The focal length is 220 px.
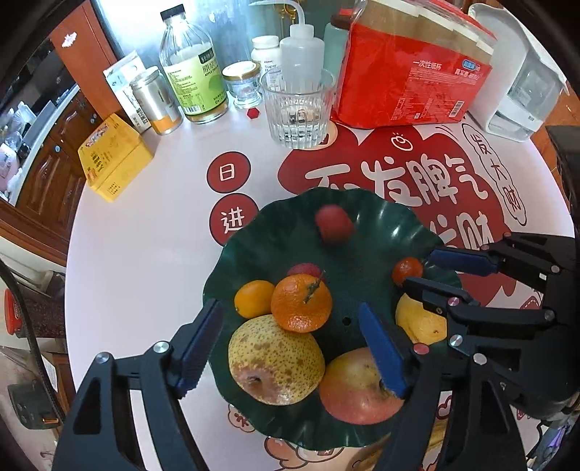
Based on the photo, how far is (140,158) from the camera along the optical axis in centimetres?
25.2

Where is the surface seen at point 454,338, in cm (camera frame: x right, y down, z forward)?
(8.0, 4.5, 7.9)

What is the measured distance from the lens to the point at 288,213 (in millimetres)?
203

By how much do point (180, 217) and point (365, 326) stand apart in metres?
0.223

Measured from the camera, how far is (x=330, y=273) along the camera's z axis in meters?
0.199

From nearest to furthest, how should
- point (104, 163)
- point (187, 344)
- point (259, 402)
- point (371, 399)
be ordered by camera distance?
point (187, 344) < point (371, 399) < point (259, 402) < point (104, 163)

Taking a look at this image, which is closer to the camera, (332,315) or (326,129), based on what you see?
(332,315)

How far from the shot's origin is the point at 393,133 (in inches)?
10.56

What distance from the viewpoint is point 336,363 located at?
143 mm

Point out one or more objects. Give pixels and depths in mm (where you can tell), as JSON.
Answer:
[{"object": "yellow box", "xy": [112, 159], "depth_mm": 219}, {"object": "dark green wavy plate", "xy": [366, 261], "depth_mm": 200}, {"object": "ribbed glass", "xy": [297, 108]}, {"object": "red pack", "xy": [409, 83], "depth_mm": 187}, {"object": "orange mandarin", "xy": [300, 302], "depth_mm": 130}, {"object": "apple", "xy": [358, 388], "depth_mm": 118}]

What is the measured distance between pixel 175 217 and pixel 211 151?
101mm

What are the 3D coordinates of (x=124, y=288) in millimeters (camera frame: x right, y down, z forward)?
(-195, 51, 209)

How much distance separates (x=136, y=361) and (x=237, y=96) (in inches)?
13.45

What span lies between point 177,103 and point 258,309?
0.333 meters

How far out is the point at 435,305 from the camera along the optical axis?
0.363 ft

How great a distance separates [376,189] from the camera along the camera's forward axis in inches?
9.32

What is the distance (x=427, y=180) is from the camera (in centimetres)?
24.0

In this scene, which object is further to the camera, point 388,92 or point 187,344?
point 388,92
